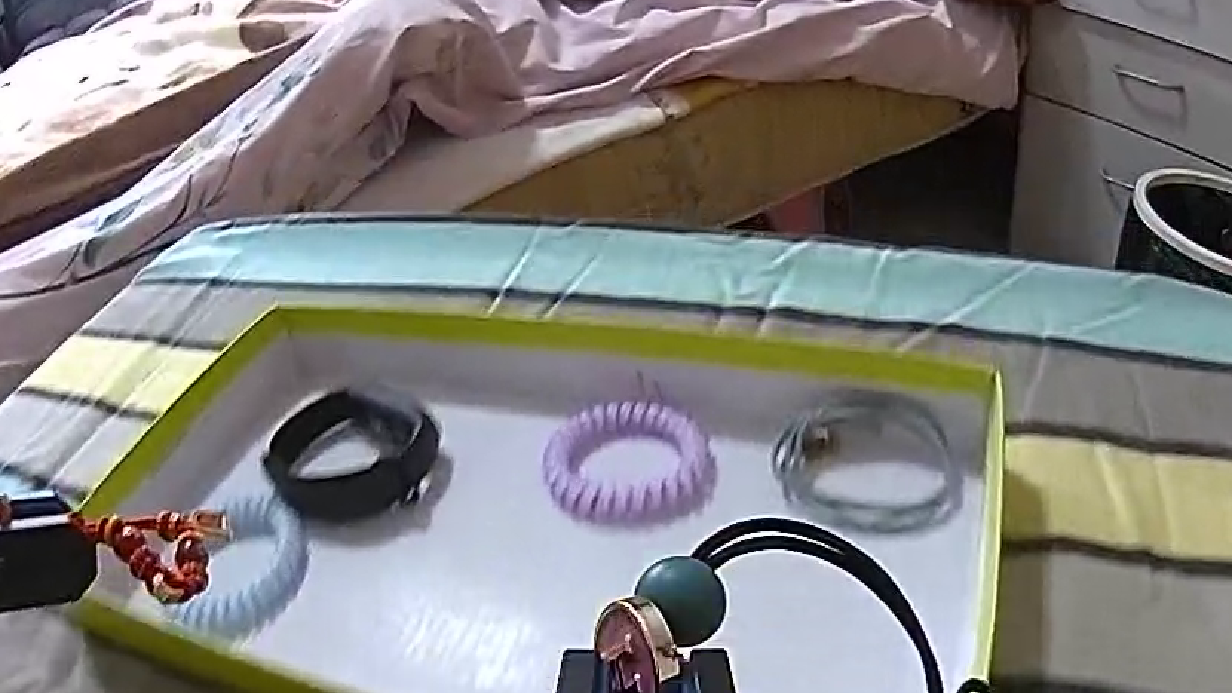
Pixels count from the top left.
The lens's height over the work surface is 20.3 cm.
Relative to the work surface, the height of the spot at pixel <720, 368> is 1.9 cm.
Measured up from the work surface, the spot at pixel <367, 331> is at 2.0 cm.
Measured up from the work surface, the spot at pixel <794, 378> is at 1.8 cm.
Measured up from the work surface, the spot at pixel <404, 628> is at 0.0 cm.
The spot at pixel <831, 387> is 1.7 cm above the work surface.
